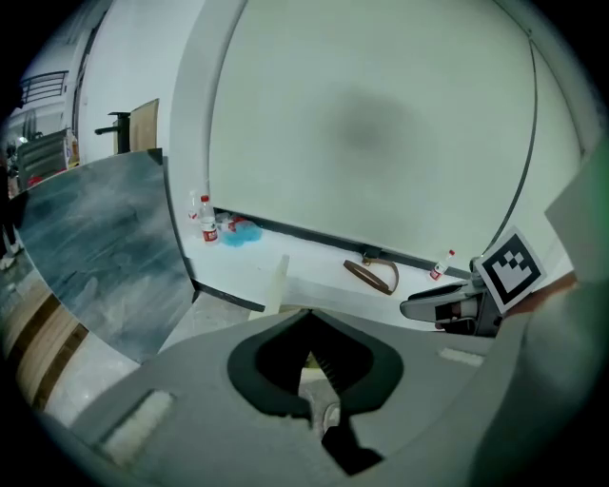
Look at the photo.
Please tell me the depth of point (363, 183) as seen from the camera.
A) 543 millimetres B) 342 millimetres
A)

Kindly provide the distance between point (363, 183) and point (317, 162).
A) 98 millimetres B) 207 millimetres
B)

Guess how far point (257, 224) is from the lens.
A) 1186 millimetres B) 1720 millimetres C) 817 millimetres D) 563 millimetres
C)

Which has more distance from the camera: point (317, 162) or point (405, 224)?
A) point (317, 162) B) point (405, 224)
B)

